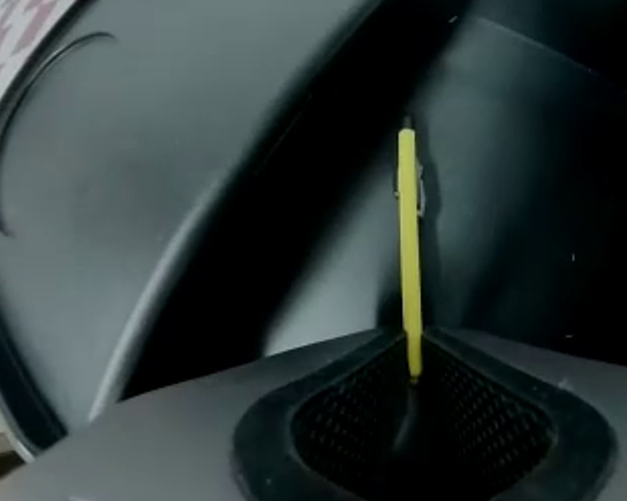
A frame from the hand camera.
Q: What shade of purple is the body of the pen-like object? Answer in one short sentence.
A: The body of the pen-like object is yellow, not purple.
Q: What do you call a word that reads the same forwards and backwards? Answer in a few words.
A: A palindrome
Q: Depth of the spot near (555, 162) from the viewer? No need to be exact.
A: 0.10 metres
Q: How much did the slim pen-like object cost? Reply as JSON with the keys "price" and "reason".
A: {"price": null, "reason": "The photo can't show what it cost."}
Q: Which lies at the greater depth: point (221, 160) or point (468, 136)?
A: Point (468, 136)
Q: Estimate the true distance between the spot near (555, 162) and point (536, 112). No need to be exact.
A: 0.03 metres
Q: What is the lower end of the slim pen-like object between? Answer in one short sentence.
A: Its lower end is between the two black, textured gripper fingers.
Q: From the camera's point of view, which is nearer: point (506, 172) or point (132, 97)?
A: Point (132, 97)
